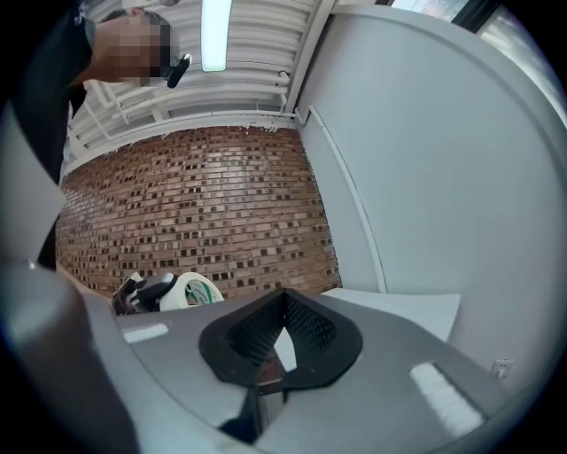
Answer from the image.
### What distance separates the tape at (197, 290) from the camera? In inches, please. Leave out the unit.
8.3

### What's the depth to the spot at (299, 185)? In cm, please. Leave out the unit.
117.0

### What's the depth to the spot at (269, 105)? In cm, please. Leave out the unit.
145.4

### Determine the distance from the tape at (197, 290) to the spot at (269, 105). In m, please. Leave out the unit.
2.098

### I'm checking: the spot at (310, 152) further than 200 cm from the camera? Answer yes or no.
No.

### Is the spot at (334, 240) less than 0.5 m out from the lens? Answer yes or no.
No.

